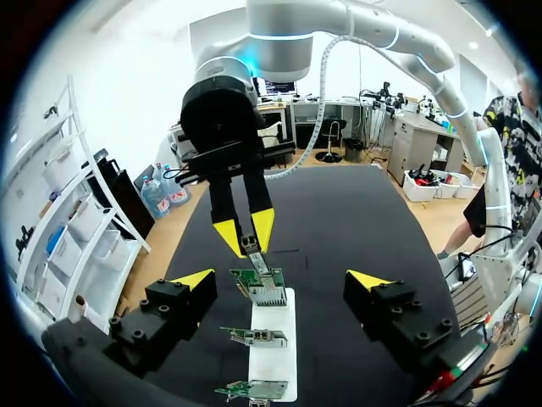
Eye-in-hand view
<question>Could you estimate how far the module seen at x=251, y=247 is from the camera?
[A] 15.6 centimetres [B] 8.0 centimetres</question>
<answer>A</answer>
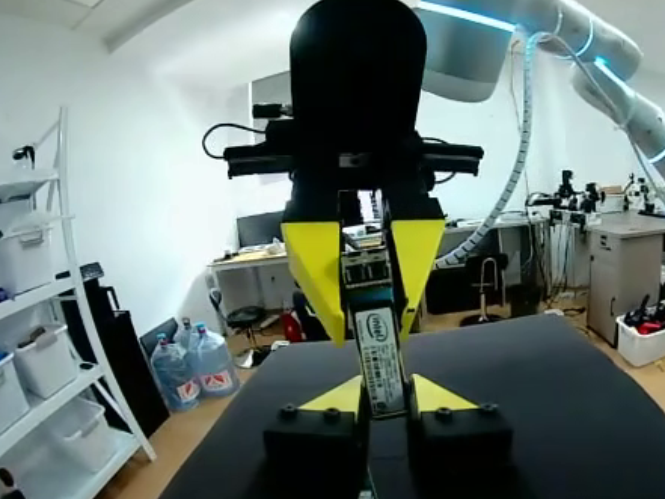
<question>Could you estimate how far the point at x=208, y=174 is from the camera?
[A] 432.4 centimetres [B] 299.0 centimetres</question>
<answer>B</answer>
